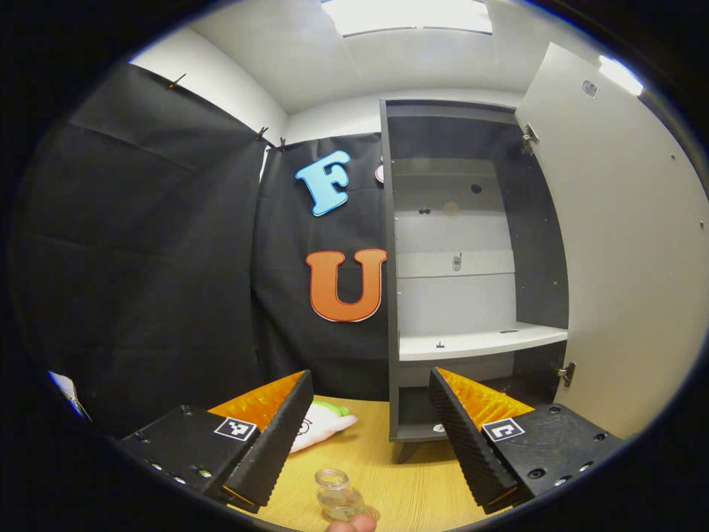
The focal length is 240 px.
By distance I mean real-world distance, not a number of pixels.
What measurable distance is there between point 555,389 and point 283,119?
280.4 cm

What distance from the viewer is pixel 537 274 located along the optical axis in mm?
477

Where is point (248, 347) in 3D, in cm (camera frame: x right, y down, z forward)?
(-47.3, 40.2, 90.9)

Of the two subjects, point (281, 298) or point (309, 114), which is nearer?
point (281, 298)

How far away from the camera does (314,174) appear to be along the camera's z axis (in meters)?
1.111

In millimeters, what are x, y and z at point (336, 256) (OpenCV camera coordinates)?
(-76, -44, 984)

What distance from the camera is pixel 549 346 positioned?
14.75 inches

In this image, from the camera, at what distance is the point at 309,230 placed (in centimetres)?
105.5

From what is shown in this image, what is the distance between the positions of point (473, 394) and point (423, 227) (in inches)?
26.11

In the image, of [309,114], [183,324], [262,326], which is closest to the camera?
[183,324]

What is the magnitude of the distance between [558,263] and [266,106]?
2504 millimetres

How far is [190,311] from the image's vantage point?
737 millimetres

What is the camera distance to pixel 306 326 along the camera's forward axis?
3.107 ft

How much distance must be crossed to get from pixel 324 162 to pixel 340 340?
0.982 metres

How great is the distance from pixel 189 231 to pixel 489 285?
43.20 inches

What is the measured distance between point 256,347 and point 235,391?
26.2cm

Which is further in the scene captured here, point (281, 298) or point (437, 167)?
point (281, 298)

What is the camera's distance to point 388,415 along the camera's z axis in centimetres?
64.6

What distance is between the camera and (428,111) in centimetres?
45.6

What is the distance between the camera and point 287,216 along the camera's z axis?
1074 millimetres

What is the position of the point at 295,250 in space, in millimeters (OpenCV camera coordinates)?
(-267, -80, 1033)

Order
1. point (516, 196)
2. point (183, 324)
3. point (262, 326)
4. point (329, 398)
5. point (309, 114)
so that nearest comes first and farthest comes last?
point (516, 196), point (183, 324), point (329, 398), point (262, 326), point (309, 114)
